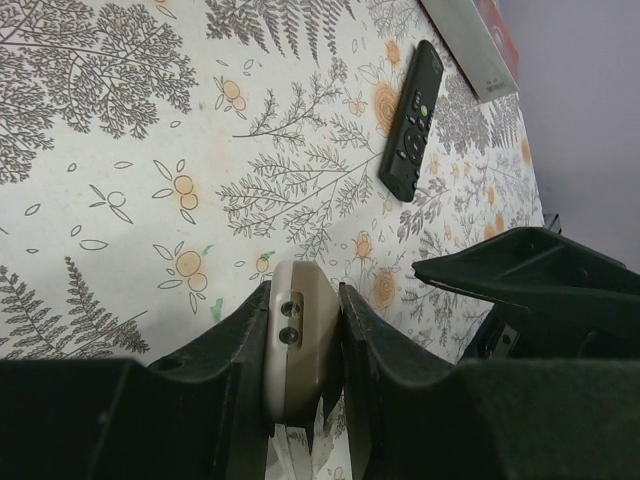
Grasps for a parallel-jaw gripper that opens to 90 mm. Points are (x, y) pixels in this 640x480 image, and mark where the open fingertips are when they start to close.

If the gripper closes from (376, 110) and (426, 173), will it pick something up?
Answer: Yes

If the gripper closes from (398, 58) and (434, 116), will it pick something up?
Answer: Yes

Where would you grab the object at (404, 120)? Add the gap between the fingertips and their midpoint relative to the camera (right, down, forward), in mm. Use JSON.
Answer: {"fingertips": [[384, 83], [432, 141]], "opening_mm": 79, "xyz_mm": [82, -109, 329]}

